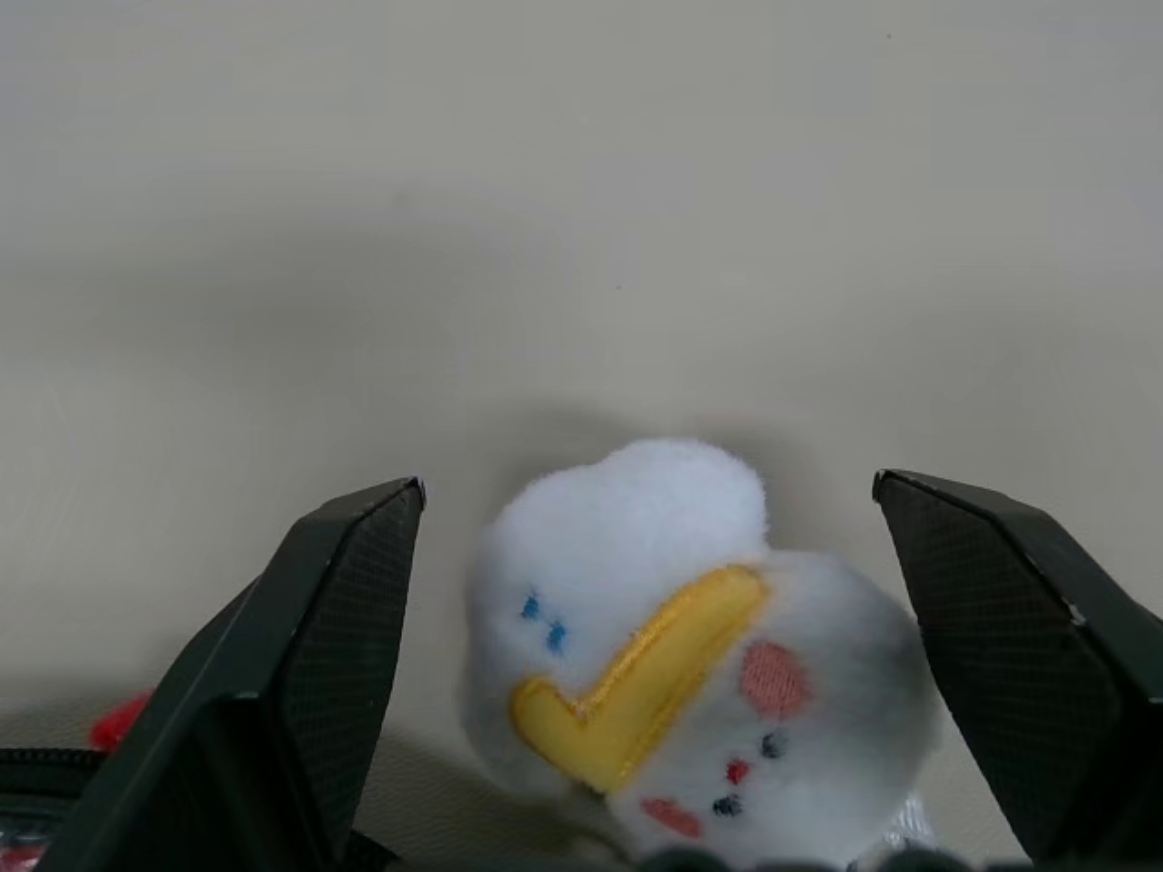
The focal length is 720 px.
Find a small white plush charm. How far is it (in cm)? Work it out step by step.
Position in the image: (682, 682)
Edge pixels: (480, 543), (912, 782)
Apparent span = √((912 − 480)² + (782 − 543)²) = 494 px
Real span ≈ 6.3 cm
Distance from the camera = focal length × real span ÷ apparent span = 720 × 6.3 ÷ 494 = 9.2 cm
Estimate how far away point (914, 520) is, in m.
0.096
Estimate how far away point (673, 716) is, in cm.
9.1
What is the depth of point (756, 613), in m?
0.095
